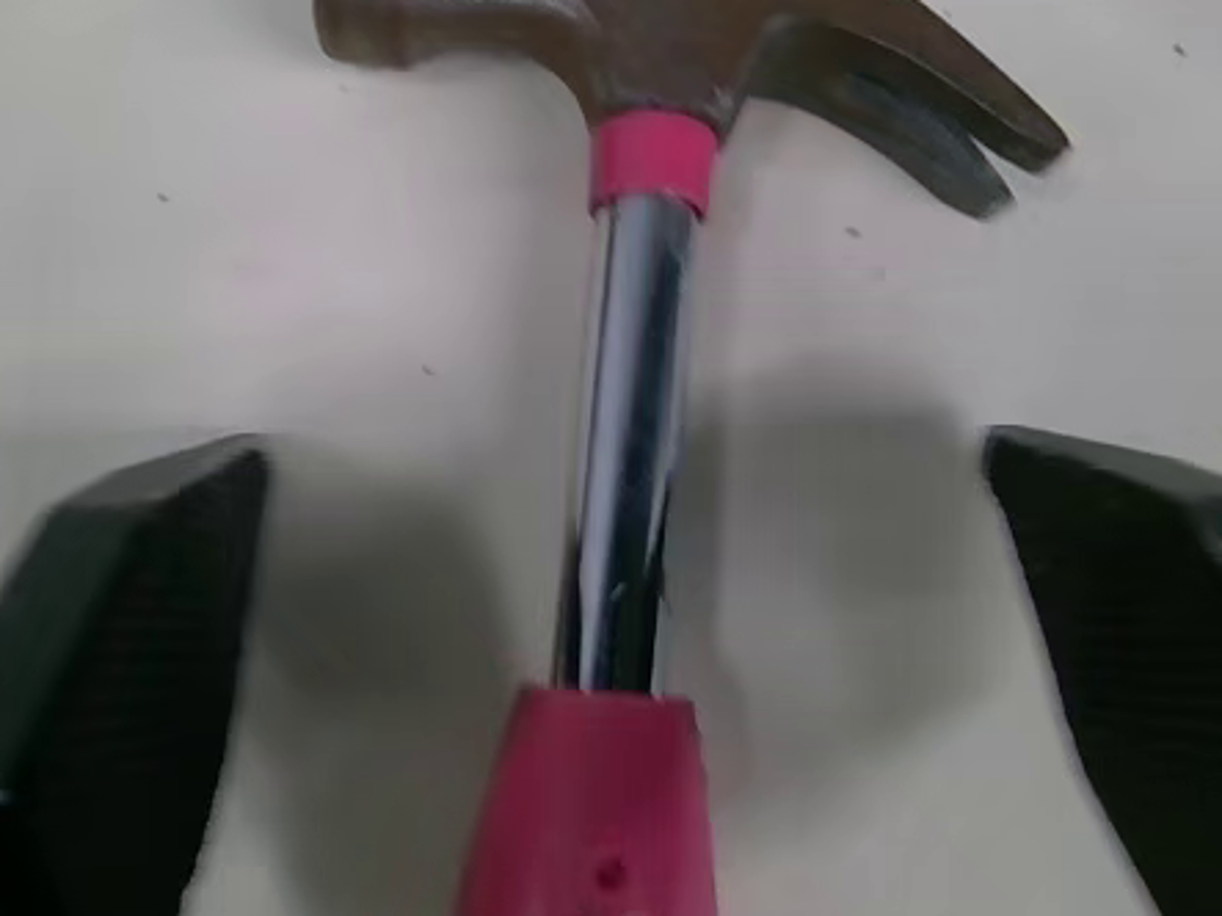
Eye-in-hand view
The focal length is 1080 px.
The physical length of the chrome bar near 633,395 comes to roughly 4 centimeters.
